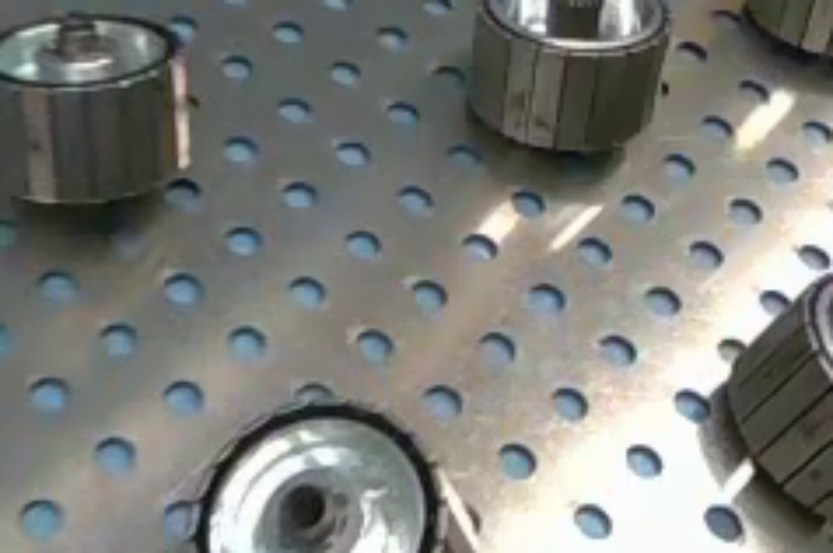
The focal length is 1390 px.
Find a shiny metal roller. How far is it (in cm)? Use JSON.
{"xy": [85, 99], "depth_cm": 23.7}
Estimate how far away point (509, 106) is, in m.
0.265
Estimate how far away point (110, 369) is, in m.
0.228
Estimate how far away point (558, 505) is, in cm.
22.3
